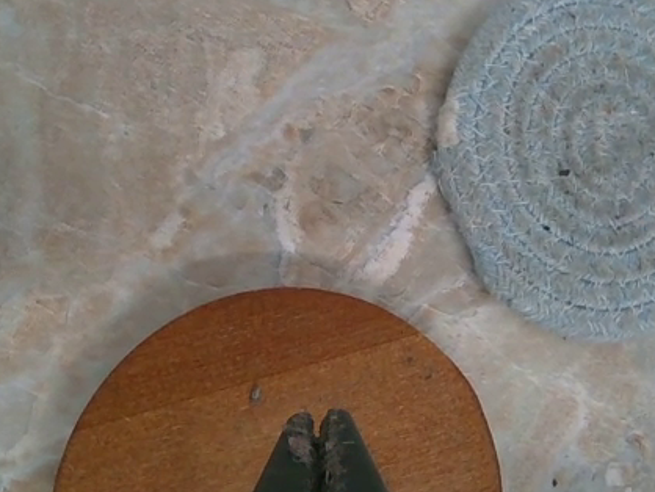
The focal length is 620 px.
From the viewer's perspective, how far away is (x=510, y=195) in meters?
0.17

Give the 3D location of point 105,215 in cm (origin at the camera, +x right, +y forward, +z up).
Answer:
(-5.6, 15.4, 0.8)

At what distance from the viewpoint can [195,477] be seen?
0.471 ft

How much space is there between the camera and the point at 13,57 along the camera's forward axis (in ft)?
0.50

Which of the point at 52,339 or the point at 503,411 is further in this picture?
the point at 503,411

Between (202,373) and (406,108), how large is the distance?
91 mm

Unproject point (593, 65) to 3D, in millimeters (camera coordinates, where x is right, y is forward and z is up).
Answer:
(78, 182, 54)

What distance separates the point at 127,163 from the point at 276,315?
5.5 centimetres

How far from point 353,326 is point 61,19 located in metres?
0.11

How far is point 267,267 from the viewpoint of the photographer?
0.533 feet

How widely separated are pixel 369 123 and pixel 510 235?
0.05m

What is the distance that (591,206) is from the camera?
0.584 feet

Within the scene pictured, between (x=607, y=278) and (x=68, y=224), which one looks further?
(x=607, y=278)

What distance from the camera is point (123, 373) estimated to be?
0.14 metres

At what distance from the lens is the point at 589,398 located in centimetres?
18.0

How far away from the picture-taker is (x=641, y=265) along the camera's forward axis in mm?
180
